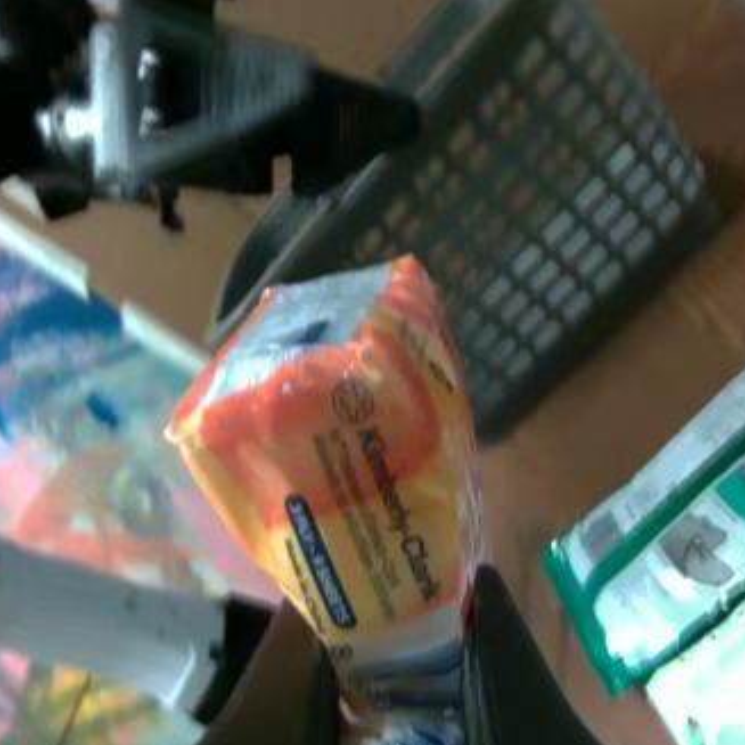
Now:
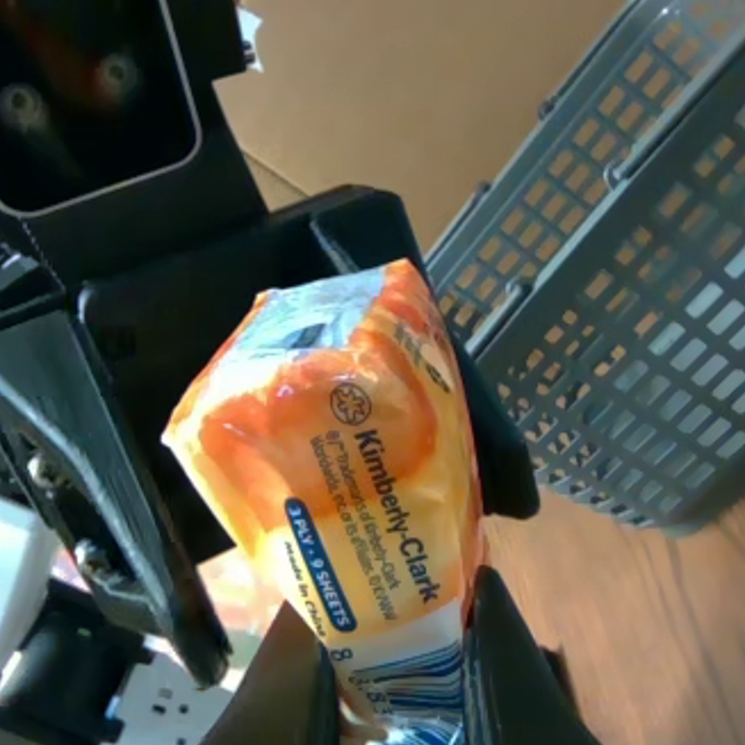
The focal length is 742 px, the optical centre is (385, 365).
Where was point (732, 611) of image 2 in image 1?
[510, 504]
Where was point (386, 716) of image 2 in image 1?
on the gripper
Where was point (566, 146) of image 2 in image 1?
hidden
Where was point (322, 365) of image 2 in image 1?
moved
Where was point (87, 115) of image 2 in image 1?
moved
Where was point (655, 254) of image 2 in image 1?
[448, 181]
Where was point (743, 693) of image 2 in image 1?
[511, 565]
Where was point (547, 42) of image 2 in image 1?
[393, 19]
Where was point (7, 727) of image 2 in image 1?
out of view
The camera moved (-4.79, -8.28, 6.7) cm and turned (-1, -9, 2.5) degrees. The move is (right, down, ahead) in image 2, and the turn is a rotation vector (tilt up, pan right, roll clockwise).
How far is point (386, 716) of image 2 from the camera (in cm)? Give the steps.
Same point in image 1: it moves with the camera, so can't triangulate
Depth ≈ 6.6 cm
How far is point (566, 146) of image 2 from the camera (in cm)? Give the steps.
Same point in image 1: hidden, so can't triangulate
Depth ≈ 73.8 cm
